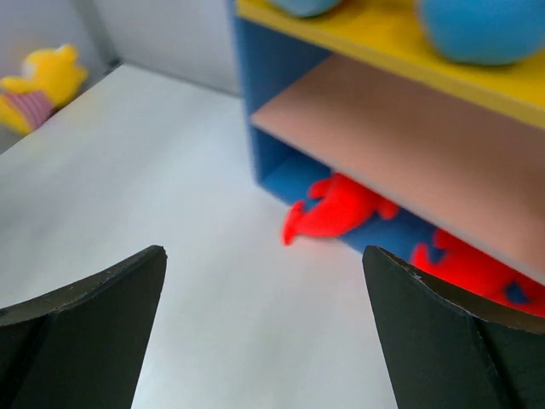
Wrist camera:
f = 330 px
nearer the camera, pixel x=91, y=374 or pixel x=221, y=305 = Pixel x=91, y=374.
range to pixel x=479, y=213 = 12.2 inches.
measured depth of pixel x=238, y=313 = 16.2 inches.
nearer item, pixel x=103, y=154 vs pixel x=88, y=75 = Pixel x=103, y=154.
camera depth of pixel x=240, y=358 = 15.0 inches.
